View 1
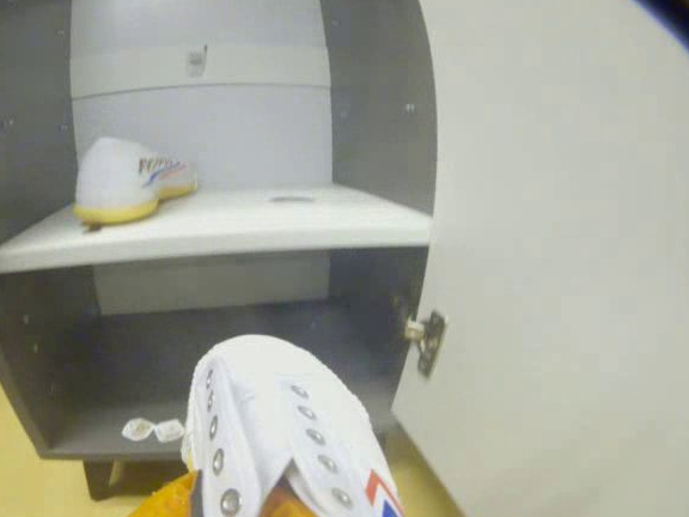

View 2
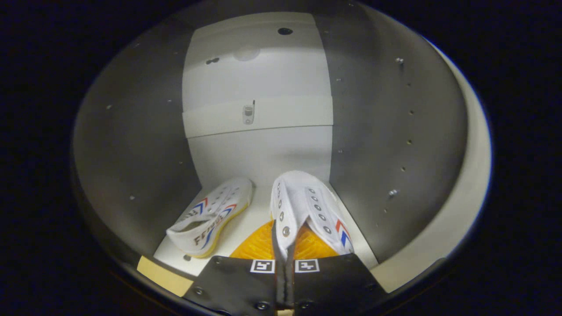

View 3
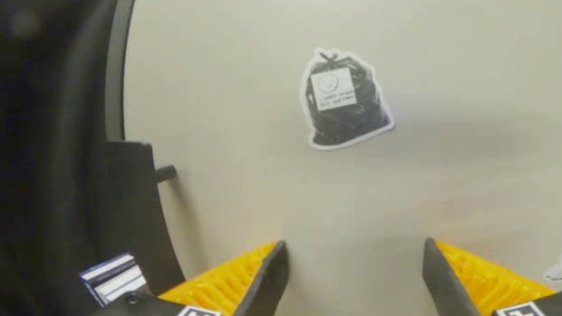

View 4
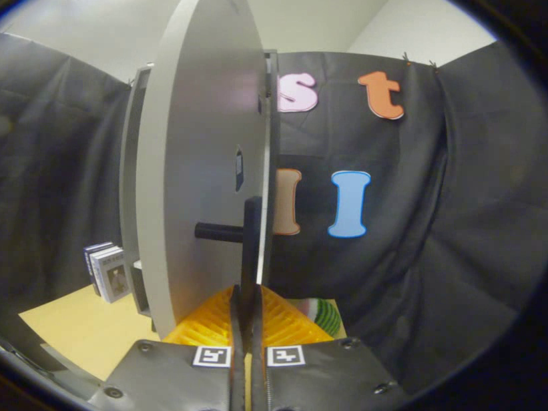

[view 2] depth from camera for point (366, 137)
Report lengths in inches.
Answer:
6
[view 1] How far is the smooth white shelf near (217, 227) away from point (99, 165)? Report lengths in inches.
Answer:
4
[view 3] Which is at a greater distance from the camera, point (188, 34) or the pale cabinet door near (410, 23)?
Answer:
point (188, 34)
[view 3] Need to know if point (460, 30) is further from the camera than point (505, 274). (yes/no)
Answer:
yes
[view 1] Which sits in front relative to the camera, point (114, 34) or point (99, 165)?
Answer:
point (99, 165)
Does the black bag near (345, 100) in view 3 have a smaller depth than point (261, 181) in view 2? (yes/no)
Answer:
yes
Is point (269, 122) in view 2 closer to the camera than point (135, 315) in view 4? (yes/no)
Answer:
yes
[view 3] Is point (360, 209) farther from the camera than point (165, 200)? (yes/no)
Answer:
no
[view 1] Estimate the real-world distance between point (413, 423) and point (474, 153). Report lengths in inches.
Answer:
10
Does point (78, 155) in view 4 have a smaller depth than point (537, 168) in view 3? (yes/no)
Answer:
no
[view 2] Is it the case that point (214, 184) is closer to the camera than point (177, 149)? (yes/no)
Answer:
no
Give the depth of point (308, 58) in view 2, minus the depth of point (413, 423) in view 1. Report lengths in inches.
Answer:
-3
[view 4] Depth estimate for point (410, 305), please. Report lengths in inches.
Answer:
32
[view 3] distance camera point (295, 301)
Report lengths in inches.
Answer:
6
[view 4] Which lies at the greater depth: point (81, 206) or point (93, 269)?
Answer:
point (81, 206)
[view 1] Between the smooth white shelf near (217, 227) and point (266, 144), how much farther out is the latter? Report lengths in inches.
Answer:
10
